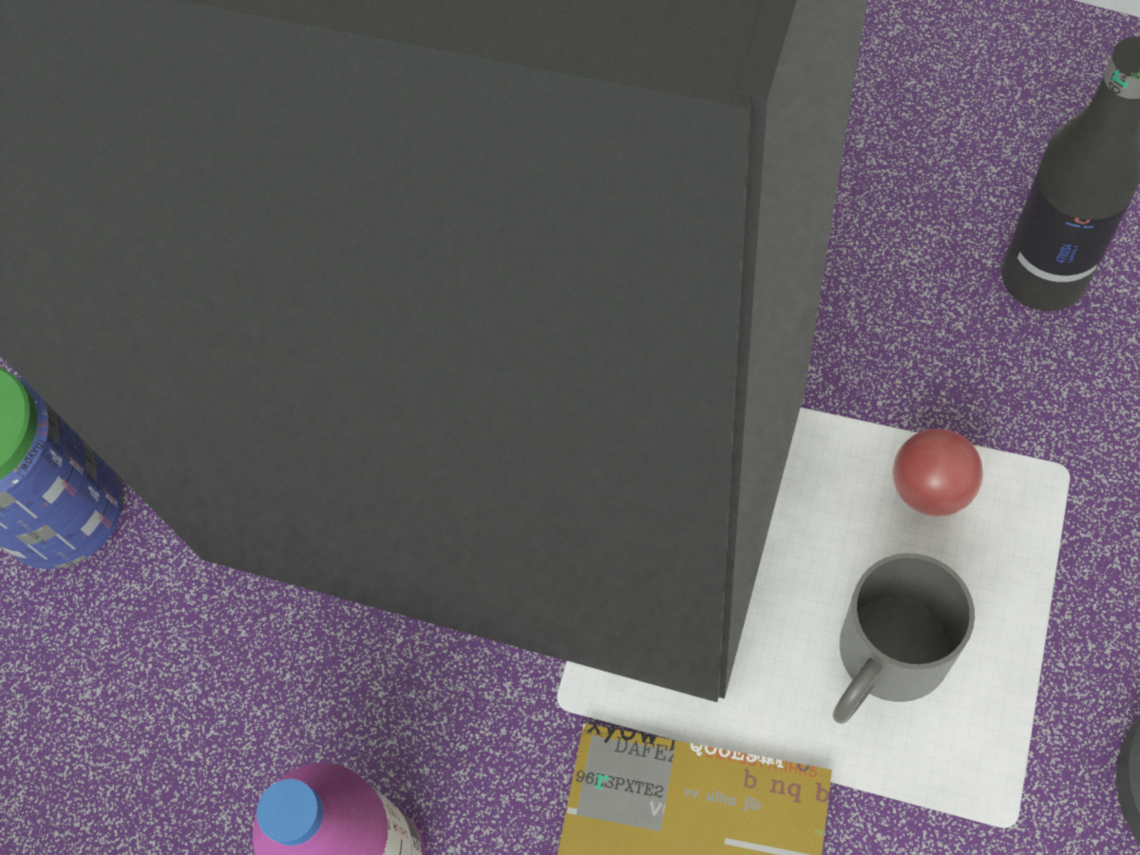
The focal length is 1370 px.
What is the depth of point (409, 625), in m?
0.90
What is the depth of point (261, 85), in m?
0.38
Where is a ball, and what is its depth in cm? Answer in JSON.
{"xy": [938, 472], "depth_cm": 85.4}
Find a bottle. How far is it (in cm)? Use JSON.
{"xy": [1079, 192], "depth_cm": 83.1}
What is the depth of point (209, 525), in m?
0.84
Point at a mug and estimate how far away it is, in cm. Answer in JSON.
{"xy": [904, 628], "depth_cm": 86.5}
